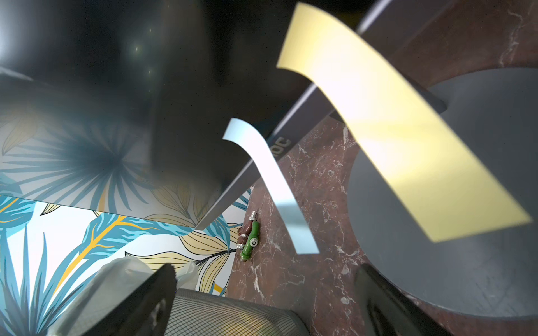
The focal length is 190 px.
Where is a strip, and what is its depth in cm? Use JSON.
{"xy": [239, 133], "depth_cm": 10.2}
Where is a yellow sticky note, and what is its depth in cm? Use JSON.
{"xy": [452, 196], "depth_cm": 4.7}
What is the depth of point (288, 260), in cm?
36.6
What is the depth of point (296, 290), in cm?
32.0
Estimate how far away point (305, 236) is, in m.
0.090
